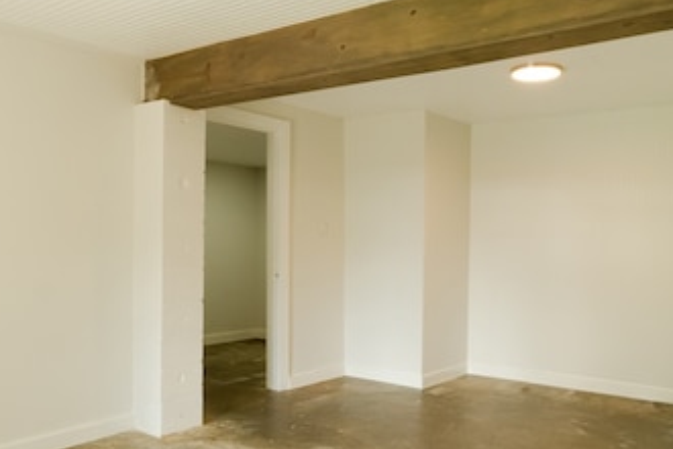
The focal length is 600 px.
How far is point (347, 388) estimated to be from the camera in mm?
5263

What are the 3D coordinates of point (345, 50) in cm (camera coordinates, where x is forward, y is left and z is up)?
(307, -6, 88)

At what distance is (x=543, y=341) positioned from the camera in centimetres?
536

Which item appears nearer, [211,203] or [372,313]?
[372,313]

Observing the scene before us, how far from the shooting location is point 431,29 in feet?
8.97

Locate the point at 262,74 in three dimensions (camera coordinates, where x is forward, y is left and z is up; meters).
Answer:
(3.49, 0.41, 0.85)

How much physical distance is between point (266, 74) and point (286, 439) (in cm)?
231

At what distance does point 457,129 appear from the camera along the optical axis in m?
5.70

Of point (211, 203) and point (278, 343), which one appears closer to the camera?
point (278, 343)

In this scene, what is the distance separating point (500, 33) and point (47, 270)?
2.96m

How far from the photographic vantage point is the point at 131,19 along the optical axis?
3401 millimetres

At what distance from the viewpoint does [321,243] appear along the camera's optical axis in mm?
5561

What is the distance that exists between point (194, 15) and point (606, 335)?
409cm

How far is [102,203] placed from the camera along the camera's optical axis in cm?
407

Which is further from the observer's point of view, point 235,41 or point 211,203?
point 211,203

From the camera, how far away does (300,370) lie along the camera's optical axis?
5.36 m

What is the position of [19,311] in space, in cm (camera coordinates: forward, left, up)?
(370, 183, -51)

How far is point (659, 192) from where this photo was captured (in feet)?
15.7

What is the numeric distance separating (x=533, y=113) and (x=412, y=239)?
156cm

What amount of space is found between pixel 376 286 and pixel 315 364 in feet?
2.92

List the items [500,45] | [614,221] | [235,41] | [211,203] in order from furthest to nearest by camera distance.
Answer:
[211,203]
[614,221]
[235,41]
[500,45]

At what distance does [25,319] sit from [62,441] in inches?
31.5

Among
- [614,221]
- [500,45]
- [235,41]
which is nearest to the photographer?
[500,45]
